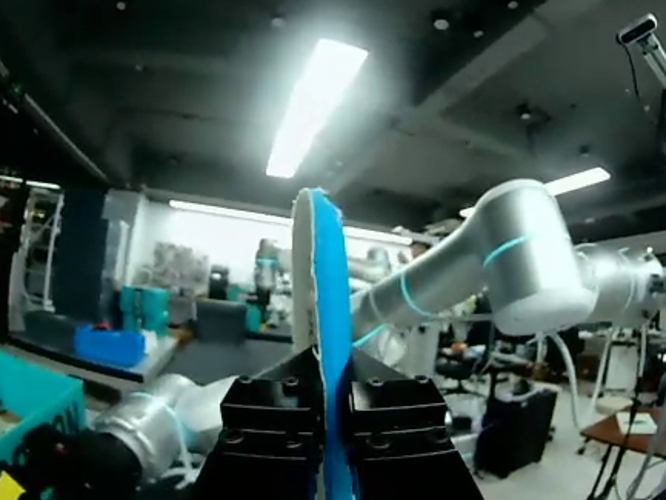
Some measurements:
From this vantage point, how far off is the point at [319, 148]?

Approx. 3.92m

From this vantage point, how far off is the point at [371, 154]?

Approx. 3.48m

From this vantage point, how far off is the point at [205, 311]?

Approx. 2.12m

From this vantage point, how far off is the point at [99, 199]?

Approx. 1.53m

